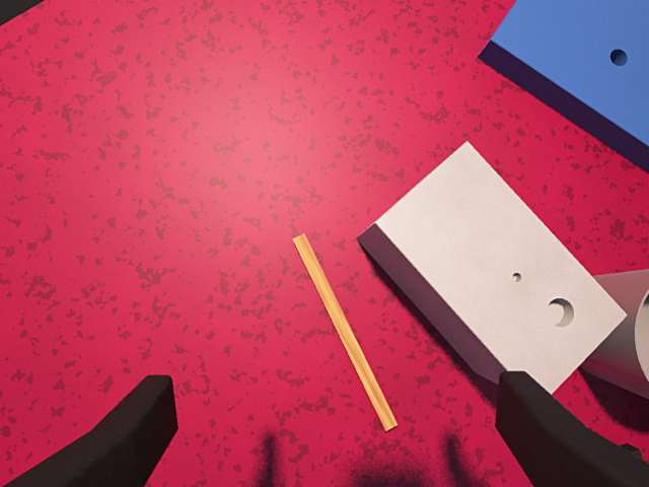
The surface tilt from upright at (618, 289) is 5°.
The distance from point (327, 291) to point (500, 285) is 10.2 cm.
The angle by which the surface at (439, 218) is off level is 0°.
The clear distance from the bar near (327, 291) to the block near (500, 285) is 3.1 cm.
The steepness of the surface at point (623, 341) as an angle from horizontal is 86°.
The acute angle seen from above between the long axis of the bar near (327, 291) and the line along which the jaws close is 65°.
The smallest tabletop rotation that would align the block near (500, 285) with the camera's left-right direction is 48°.
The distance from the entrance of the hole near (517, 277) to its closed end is 0.4 cm.
